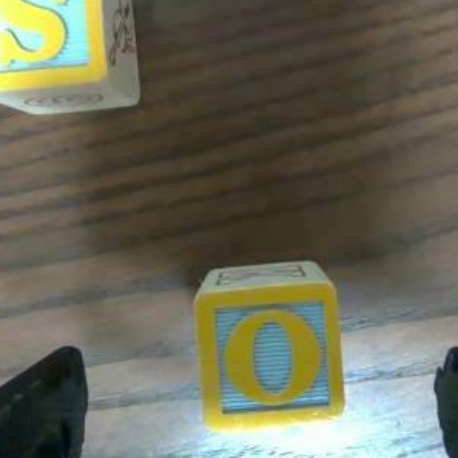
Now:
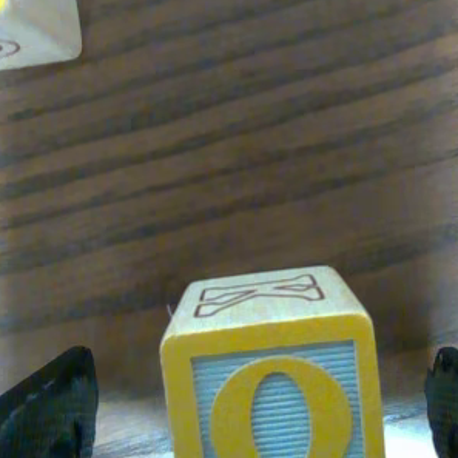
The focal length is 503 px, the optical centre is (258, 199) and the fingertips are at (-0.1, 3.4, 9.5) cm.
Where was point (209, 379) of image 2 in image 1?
[225, 324]
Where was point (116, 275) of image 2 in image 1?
[157, 262]
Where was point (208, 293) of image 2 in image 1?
[225, 274]
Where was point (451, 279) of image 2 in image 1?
[403, 275]
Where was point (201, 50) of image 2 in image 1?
[224, 102]
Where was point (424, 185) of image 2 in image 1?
[384, 204]
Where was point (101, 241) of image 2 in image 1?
[147, 237]
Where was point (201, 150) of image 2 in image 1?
[222, 173]
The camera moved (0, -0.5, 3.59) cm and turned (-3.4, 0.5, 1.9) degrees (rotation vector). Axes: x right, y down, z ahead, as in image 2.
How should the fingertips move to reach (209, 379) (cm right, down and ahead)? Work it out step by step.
Match in image 1: (225, 324)
Lens distortion: small
Without the rotation = (225, 324) rotated by (3.4, -0.5, -1.9) degrees = (225, 294)
Disparity in y = 294 - 379 = -85 px
Pixels from centre = 294 - 199 = 95 px
Depth = (focal length × move down - pixels from centre × move ahead) / disparity = (503 × (-0.5) - 95 × 3.59) / (-85) = (-251.5 - 341.05) / (-85) = -592.55 / (-85) = 7.0 cm
Right of the camera = (x - centre x) × depth / focal length = (209 - 258) × 7.0 / 503 = -0.7 cm
Down from the camera = (y - centre y) × depth / focal length = (379 - 199) × 7.0 / 503 = 2.5 cm
From the fingertips = (right, down, depth) - fingertips = (-0.7, 2.5, 7.0) - (-0.1, 3.4, 9.5) = (-0.6, -0.9, -2.5) cm
Would closing now pinch that exact spot? no
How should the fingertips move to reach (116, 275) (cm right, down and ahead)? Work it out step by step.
Match in image 1: (157, 262)
Lens distortion: small
Without the rotation = (157, 262) rotated by (3.4, -0.5, -1.9) degrees = (155, 235)
Disparity in y = 235 - 275 = -40 px
Pixels from centre = 235 - 199 = 36 px
Depth = (focal length × move down - pixels from centre × move ahead) / disparity = (503 × (-0.5) - 36 × 3.59) / (-40) = (-251.5 - 129.24) / (-40) = -380.74 / (-40) = 9.5 cm
Right of the camera = (x - centre x) × depth / focal length = (116 - 258) × 9.5 / 503 = -2.7 cm
Down from the camera = (y - centre y) × depth / focal length = (275 - 199) × 9.5 / 503 = 1.4 cm
From the fingertips = (right, down, depth) - fingertips = (-2.7, 1.4, 9.5) - (-0.1, 3.4, 9.5) = (-2.6, -2.0, 0.0) cm
Would closing now pinch that exact spot? maybe
